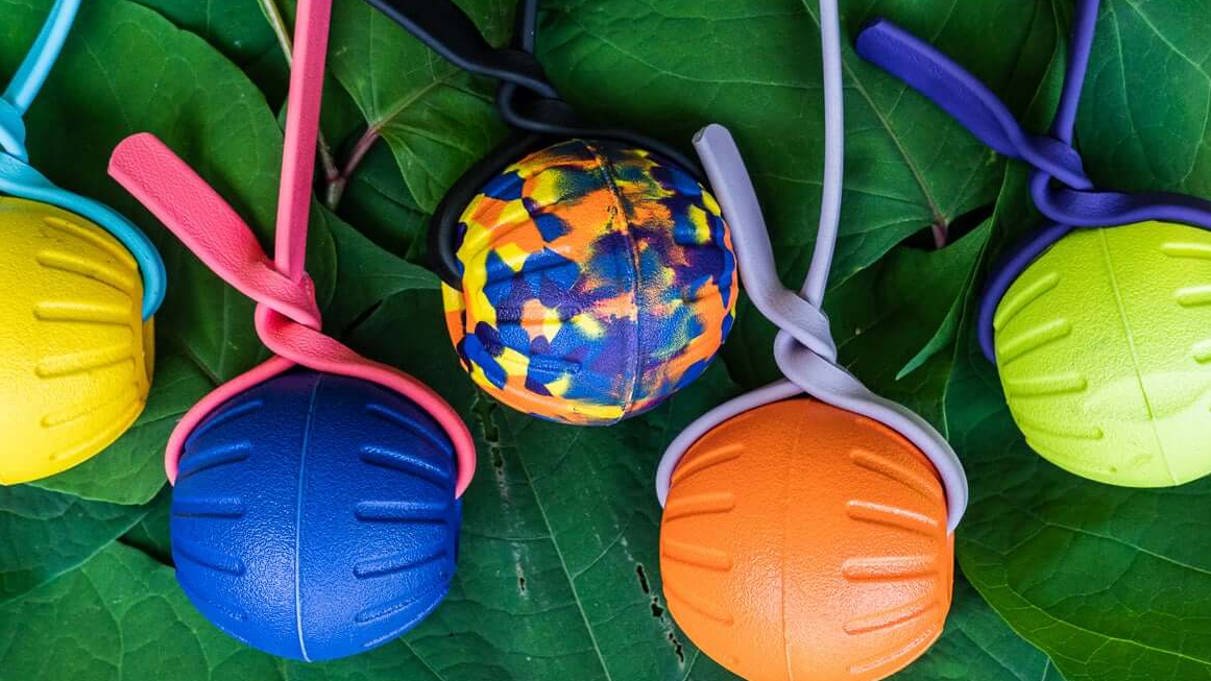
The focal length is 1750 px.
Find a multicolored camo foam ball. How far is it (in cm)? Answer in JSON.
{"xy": [589, 283], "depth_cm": 40.4}
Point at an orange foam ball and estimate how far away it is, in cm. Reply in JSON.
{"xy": [807, 548], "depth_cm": 40.3}
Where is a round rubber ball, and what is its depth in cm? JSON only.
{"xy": [0, 342], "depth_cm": 41.0}
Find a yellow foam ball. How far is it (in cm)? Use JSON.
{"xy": [1143, 353], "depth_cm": 40.5}
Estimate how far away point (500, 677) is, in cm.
46.5
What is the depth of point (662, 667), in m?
0.467
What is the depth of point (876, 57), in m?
0.451
